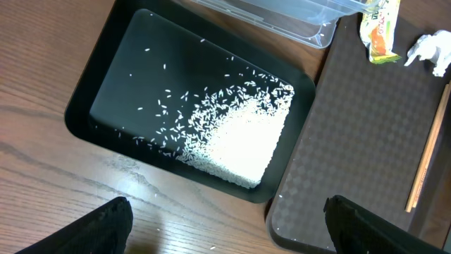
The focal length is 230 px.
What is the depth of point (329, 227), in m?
0.09
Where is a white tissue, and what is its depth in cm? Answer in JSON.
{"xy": [431, 48], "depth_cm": 37.8}
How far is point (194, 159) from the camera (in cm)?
32.2
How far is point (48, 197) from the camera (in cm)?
28.7
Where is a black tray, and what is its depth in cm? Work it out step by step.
Position in the image: (111, 92)
Opposite edges: (91, 56), (296, 139)
Size in the image = sqrt((296 - 91)**2 + (139 - 56)**2) = 221 px
True size ~ 30.0 cm
Distance from the camera = focal length * true size / size in the image = 230 * 30.0 / 221 = 31.2 cm
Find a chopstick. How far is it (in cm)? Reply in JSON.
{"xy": [414, 196], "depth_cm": 40.8}
